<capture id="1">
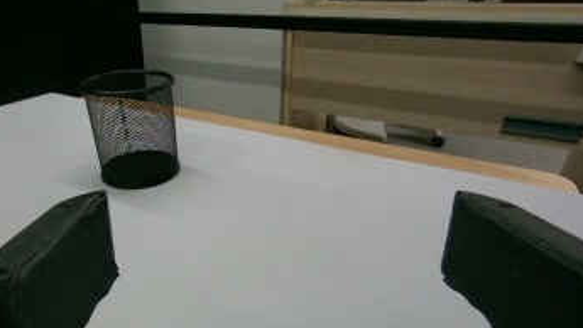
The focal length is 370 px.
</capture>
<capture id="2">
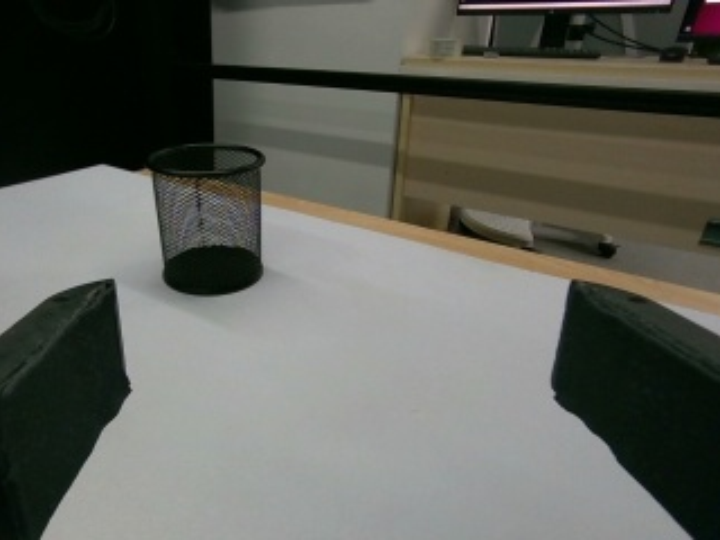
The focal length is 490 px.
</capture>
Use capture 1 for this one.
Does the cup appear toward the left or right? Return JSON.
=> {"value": "left"}
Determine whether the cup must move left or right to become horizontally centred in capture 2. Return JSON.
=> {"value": "right"}
